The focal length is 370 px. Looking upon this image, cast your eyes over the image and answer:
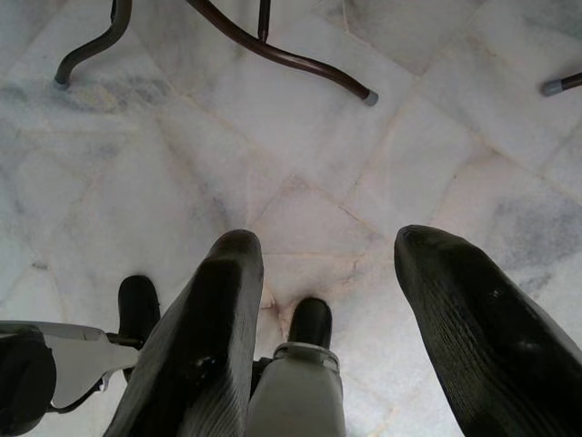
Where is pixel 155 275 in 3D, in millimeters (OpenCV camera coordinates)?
(-248, 106, 670)

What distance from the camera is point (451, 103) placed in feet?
2.225

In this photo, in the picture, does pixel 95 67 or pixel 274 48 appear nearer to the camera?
pixel 274 48

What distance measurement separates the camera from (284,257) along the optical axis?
65.9 cm

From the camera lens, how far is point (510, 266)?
2.075 feet

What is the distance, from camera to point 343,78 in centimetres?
62.1

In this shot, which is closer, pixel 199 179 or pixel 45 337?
pixel 45 337

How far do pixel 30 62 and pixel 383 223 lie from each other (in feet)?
2.571

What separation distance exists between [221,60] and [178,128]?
16.0 centimetres

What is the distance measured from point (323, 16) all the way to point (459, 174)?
40.3 centimetres

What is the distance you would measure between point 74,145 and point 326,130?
494mm

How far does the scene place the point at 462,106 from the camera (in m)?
0.676

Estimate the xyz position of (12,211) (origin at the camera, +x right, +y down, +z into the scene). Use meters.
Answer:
(-0.539, -0.011, 0.707)

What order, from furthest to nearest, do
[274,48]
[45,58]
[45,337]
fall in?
[45,58]
[274,48]
[45,337]

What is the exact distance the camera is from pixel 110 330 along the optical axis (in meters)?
0.661

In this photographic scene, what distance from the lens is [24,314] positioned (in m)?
0.676

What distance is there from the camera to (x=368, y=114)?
68.4 centimetres

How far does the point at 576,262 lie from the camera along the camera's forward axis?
62.6 cm

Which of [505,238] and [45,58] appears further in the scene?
[45,58]

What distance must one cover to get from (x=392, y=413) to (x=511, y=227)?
0.380m

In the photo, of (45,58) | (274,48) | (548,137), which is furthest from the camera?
(45,58)

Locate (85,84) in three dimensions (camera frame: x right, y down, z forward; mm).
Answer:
(-415, -268, 736)

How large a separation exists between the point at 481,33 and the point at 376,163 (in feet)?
1.078
